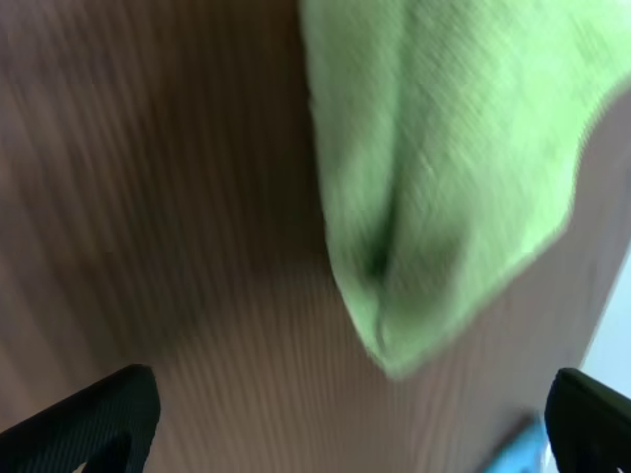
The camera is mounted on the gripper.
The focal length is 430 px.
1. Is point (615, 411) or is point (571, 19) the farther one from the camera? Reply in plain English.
Comparing point (615, 411) with point (571, 19), the object at greater depth is point (571, 19).
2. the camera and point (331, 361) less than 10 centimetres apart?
No
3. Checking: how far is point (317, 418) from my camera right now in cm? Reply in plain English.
In camera coordinates, point (317, 418) has a depth of 20.9 centimetres.
